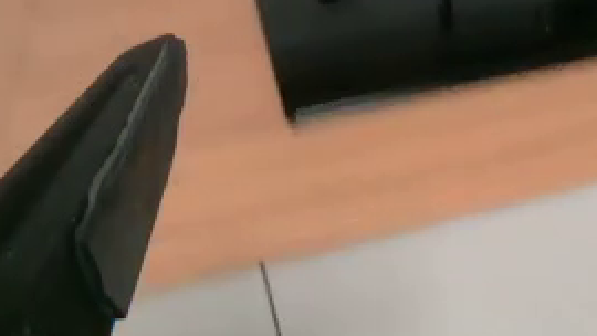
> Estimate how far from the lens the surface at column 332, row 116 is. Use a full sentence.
The depth of the surface at column 332, row 116 is 49.9 centimeters.
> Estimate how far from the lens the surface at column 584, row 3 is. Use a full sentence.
The depth of the surface at column 584, row 3 is 56.5 centimeters.
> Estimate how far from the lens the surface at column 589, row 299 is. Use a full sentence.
The depth of the surface at column 589, row 299 is 60.6 centimeters.
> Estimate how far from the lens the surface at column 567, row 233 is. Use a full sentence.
The depth of the surface at column 567, row 233 is 51.4 centimeters.
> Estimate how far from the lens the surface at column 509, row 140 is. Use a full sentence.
The depth of the surface at column 509, row 140 is 47.2 centimeters.
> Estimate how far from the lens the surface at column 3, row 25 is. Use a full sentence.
The depth of the surface at column 3, row 25 is 62.4 centimeters.
